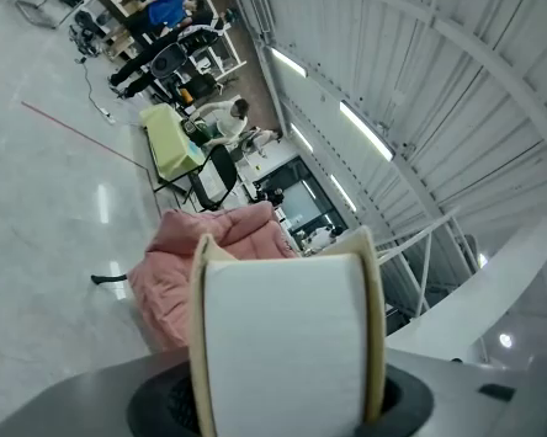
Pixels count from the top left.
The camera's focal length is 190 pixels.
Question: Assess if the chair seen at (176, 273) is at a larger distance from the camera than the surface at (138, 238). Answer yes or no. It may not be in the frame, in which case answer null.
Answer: no

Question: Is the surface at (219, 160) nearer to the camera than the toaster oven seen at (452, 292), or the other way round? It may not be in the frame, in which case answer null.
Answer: null

